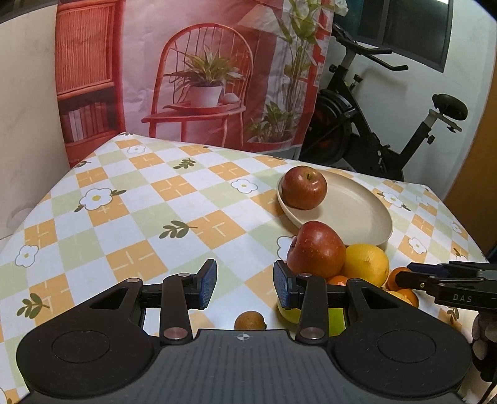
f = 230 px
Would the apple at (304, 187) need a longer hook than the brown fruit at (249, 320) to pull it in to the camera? yes
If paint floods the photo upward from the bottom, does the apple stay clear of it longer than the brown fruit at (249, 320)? yes
